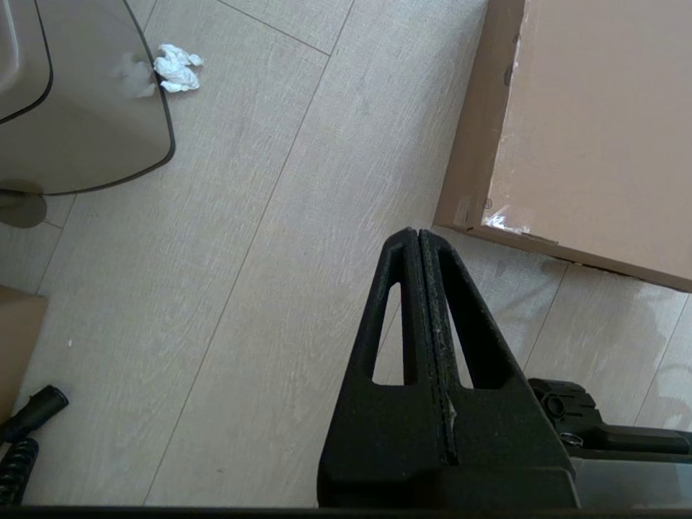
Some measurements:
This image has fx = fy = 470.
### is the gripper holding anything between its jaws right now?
no, the jaws are closed with nothing between them.

### Need depth of the spot at (x=262, y=130) from the camera. (in centimeters)
59.2

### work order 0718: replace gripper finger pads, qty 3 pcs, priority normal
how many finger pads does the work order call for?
it calls for 3 pcs.

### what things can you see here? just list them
cardboard box, crumpled white tissue, smoky plastic item, black coiled cord, black gripper, wood-look floor

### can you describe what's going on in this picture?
a black gripper with two closed fingers is pointing down at a light wood-look floor. there's a big brown cardboard box on the right and a see-through smoky plastic item at the upper left with a crumpled white tissue next to it. part of another brown item and a black coiled cord show at the left edge.

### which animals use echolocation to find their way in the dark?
bats do, and so do dolphins and other toothed whales.

